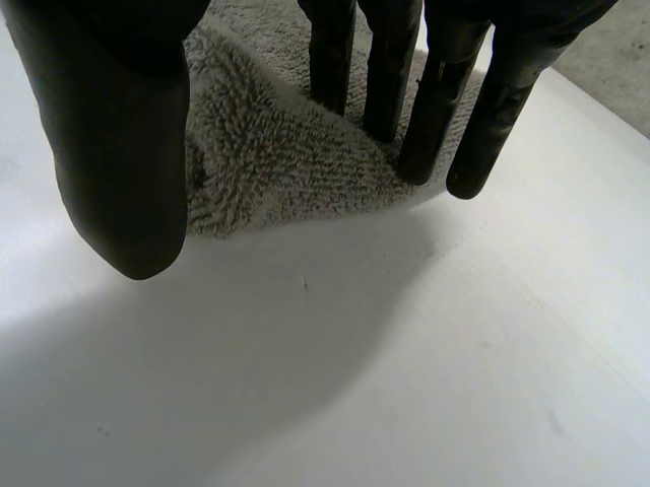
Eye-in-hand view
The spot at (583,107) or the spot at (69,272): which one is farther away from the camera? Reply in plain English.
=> I'd go with the spot at (583,107).
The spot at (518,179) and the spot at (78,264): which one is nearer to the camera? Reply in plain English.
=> Should be the spot at (78,264).
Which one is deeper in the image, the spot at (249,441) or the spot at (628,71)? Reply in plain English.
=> I'd go with the spot at (628,71).
